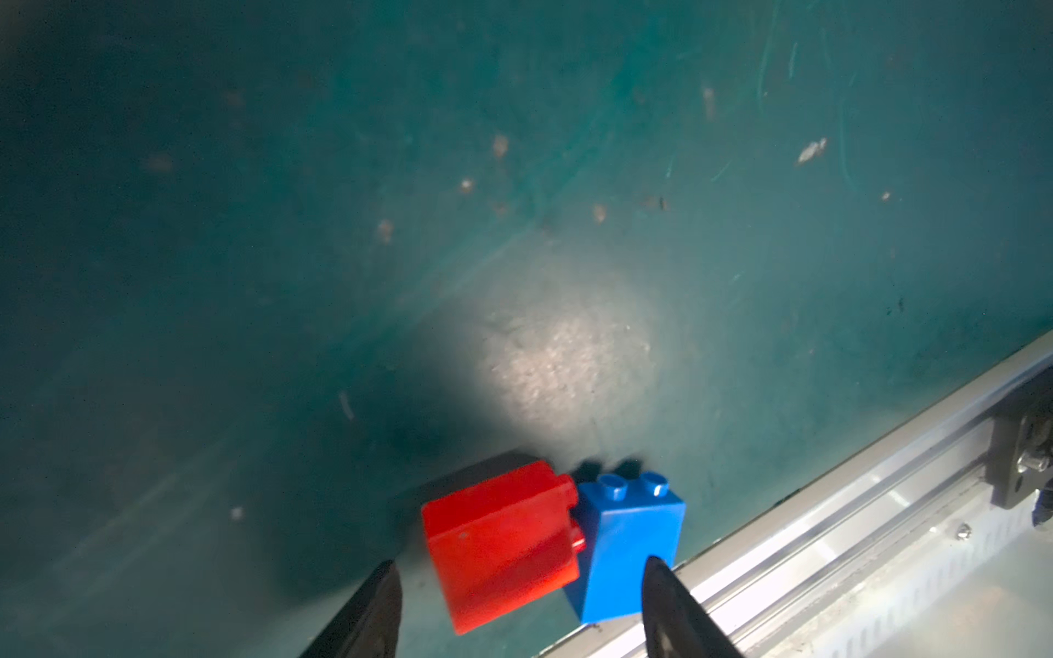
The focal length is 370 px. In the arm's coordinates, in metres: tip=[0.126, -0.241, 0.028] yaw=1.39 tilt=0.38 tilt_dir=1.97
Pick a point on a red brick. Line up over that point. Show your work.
Red brick: at (500, 542)
Going straight down, the gripper lands at: (508, 547)
Error right in the image ≈ -0.002 m
Error up in the image ≈ 0.003 m
Image right, in the arm's axes = (cos(yaw), sin(yaw)) = (cos(1.39), sin(1.39)) = (0.180, 0.984)
Image up, in the arm's axes = (-sin(yaw), cos(yaw)) = (-0.984, 0.180)
Move = error right · image right + error up · image up = -0.002 · (0.180, 0.984) + 0.003 · (-0.984, 0.180) = (-0.003, -0.001) m
New position = tip + move = (0.126, -0.241) + (-0.003, -0.001) = (0.123, -0.242) m
Length of the move = √((-0.003)² + (-0.001)²) = 0.003 m
Lined up before the move (within 0.02 m)? 0.003 < 0.02, so yes
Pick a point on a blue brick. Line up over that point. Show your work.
Blue brick: at (627, 547)
Going straight down, the gripper lands at: (508, 547)
Error right in the image ≈ 0.038 m
Error up in the image ≈ -0.009 m
Image right, in the arm's axes = (cos(yaw), sin(yaw)) = (cos(1.39), sin(1.39)) = (0.180, 0.984)
Image up, in the arm's axes = (-sin(yaw), cos(yaw)) = (-0.984, 0.180)
Move = error right · image right + error up · image up = 0.038 · (0.180, 0.984) + (-0.009) · (-0.984, 0.180) = (0.016, 0.036) m
New position = tip + move = (0.126, -0.241) + (0.016, 0.036) = (0.142, -0.205) m
Length of the move = √(0.016² + 0.036²) = 0.039 m
Lined up before the move (within 0.02 m)? 0.039 ≥ 0.02, so no
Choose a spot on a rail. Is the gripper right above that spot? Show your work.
Rail: at (854, 513)
Going straight down, the gripper lands at: (508, 547)
Error right in the image ≈ 0.182 m
Error up in the image ≈ -0.043 m, after correcting for the viewing angle (in raw pixels, the point is above the landing spot)
Image right, in the arm's axes = (cos(yaw), sin(yaw)) = (cos(1.39), sin(1.39)) = (0.180, 0.984)
Image up, in the arm's axes = (-sin(yaw), cos(yaw)) = (-0.984, 0.180)
Move = error right · image right + error up · image up = 0.182 · (0.180, 0.984) + (-0.043) · (-0.984, 0.180) = (0.075, 0.171) m
New position = tip + move = (0.126, -0.241) + (0.075, 0.171) = (0.201, -0.070) m
Length of the move = √(0.075² + 0.171²) = 0.187 m
Lined up (within 0.02 m)? 0.187 ≥ 0.02, so no
